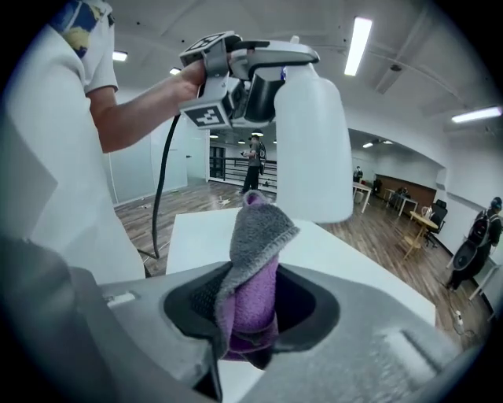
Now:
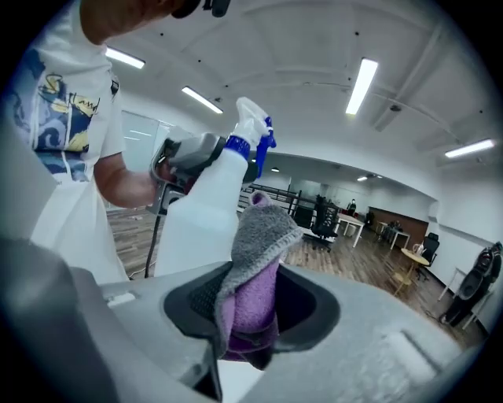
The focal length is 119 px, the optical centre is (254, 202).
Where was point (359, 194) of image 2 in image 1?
[365, 162]
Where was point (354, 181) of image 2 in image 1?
[359, 148]
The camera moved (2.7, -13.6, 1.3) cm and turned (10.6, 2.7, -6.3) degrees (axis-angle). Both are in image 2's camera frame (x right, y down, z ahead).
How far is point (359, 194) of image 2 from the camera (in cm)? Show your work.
In image 1: (365, 162)
Lens distortion: too large to triangulate
Depth ≈ 429.1 cm
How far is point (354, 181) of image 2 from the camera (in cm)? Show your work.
In image 1: (359, 148)
Lens distortion: too large to triangulate
Depth ≈ 429.1 cm
